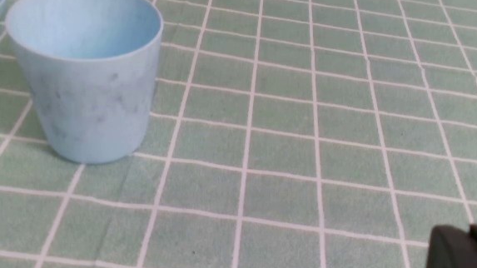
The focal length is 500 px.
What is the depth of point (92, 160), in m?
0.315
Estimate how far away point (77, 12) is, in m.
0.306
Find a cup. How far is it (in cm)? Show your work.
Position in the image: (86, 70)
Endpoints: (31, 92), (160, 43)
Apparent size = √((160 - 31)² + (92 - 43)²) = 138 px
True size ≈ 7.3 cm
Depth = focal length × true size / apparent size = 500 × 7.3 / 138 = 26.4 cm
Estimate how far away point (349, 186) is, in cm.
34.1
